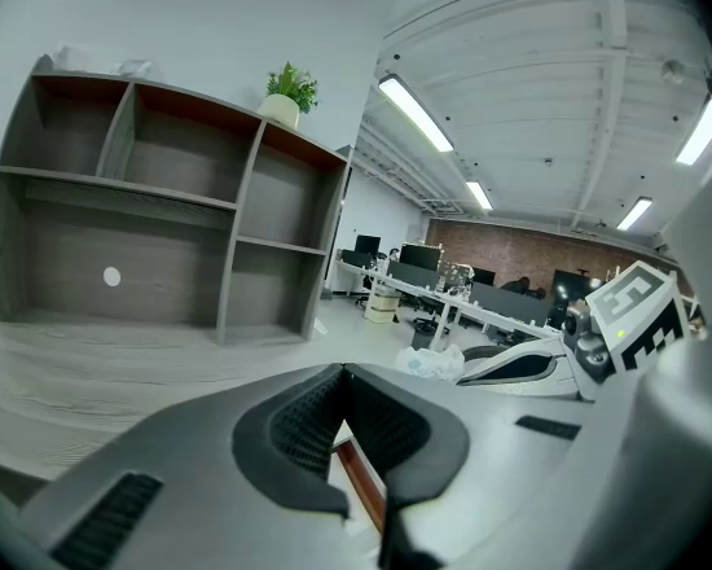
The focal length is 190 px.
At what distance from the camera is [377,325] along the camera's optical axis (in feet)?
9.855

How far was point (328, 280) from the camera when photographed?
3812 mm

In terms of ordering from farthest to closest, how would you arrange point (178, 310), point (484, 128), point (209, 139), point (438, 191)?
point (438, 191), point (484, 128), point (178, 310), point (209, 139)

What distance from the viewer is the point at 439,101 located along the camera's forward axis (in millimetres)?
1550

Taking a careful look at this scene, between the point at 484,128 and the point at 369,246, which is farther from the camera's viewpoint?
the point at 369,246

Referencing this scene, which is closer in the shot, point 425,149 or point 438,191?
point 425,149

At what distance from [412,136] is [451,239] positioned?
340.0 centimetres

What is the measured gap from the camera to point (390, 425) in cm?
6.8

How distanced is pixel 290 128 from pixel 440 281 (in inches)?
90.58

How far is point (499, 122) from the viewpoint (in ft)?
5.084

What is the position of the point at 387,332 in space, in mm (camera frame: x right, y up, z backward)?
(465, -692, -2831)

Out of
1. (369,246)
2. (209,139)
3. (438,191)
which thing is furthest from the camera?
(438,191)

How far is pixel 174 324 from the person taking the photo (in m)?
0.398

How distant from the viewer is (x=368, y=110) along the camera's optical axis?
1.925 m

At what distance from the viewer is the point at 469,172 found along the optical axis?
2.923m

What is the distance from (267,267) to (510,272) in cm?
528.9

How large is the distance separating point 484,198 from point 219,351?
4396 millimetres

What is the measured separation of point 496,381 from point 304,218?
1.955 ft

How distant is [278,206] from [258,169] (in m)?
0.121

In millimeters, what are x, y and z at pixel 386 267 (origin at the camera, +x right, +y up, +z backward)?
(456, 259, -2906)

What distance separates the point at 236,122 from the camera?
0.315m

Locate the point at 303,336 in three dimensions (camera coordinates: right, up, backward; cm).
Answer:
(-16.2, -16.1, -59.1)

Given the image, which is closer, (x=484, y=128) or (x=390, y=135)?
(x=484, y=128)
